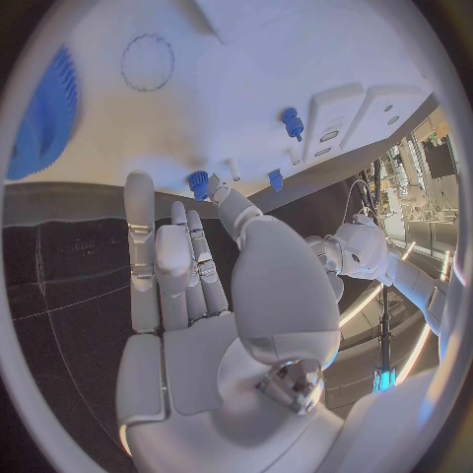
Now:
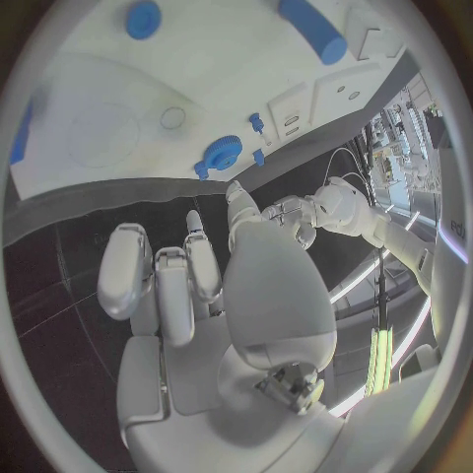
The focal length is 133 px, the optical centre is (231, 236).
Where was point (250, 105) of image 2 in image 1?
[291, 92]
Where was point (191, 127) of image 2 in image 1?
[189, 101]
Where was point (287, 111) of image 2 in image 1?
[331, 120]
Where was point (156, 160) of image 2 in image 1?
[127, 157]
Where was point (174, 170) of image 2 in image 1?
[161, 180]
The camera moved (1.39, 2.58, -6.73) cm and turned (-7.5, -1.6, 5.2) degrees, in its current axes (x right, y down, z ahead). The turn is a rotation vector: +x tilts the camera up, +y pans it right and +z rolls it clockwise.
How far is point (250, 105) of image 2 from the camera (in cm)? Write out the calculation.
In image 1: (291, 92)
Lens distortion: too large to triangulate
Depth ≈ 12.0 cm
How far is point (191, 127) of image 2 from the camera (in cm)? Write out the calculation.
In image 1: (189, 101)
Lens distortion: too large to triangulate
Depth ≈ 11.7 cm
